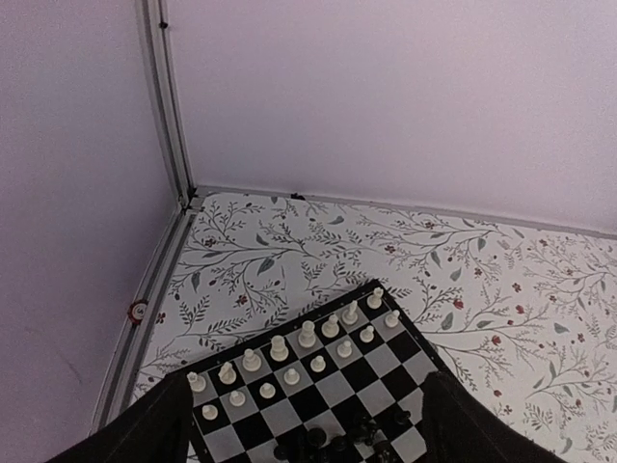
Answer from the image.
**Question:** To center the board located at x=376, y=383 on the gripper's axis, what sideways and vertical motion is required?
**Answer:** Right by 2.9 inches; down by 7.9 inches.

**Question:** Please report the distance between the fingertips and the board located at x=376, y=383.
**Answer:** Approx. 10.4 inches.

